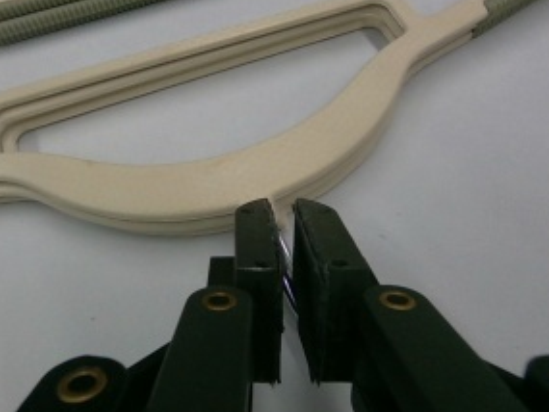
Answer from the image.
> What depth would a depth sensor at the camera report for the surface at (201, 181)?
approx. 10.3 centimeters
> Which of the surface at (58, 35) and the surface at (505, 249) is at the front, depth-wise?
the surface at (505, 249)
> How much more distant from the viewpoint is the surface at (522, 97) than the surface at (440, 220)?
approx. 2.3 centimeters
> Checking: how far is the surface at (542, 153) from my camera right now?
approx. 13.9 centimeters
> Give me the range from the camera to the surface at (399, 74).
approx. 13.6 centimeters
